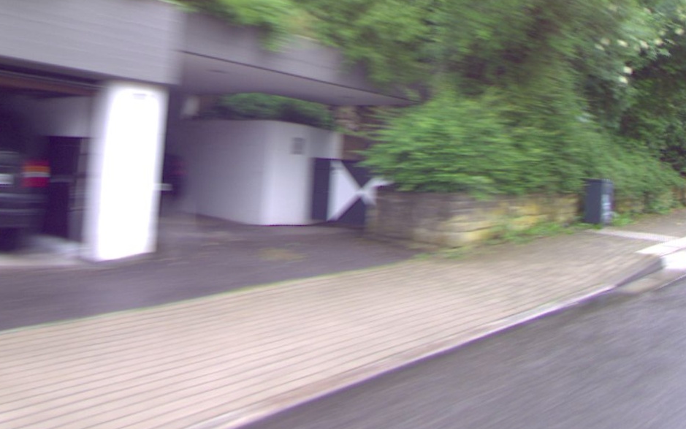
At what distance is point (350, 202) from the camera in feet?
41.0

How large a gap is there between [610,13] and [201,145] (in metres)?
6.93

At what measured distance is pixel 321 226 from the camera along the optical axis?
11.8m

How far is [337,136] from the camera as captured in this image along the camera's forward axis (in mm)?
13609

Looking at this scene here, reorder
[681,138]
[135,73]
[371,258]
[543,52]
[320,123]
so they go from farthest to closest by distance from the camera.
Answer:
[681,138]
[320,123]
[543,52]
[371,258]
[135,73]

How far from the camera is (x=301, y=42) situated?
9535mm

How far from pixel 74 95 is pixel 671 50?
42.6ft

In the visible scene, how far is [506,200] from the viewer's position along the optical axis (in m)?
11.3

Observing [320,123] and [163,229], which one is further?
[320,123]

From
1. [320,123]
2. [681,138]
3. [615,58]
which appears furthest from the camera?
[681,138]

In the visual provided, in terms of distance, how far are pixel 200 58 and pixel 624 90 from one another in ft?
30.2

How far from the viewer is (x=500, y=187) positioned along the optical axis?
10.6 meters

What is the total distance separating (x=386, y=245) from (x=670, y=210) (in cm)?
884

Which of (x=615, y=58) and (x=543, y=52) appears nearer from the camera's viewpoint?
(x=543, y=52)

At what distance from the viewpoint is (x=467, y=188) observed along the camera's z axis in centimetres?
1056

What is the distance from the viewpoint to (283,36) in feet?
31.5

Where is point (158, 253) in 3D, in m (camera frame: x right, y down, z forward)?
(-2.01, 0.43, 7.86)

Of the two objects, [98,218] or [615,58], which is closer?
[98,218]

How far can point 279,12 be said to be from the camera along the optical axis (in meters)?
9.50

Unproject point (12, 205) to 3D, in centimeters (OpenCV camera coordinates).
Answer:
(-352, -6, 731)

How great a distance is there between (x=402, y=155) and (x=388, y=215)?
88cm

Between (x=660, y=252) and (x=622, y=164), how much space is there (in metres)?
4.50

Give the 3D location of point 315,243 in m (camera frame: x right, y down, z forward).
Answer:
(-0.37, 0.37, 9.74)
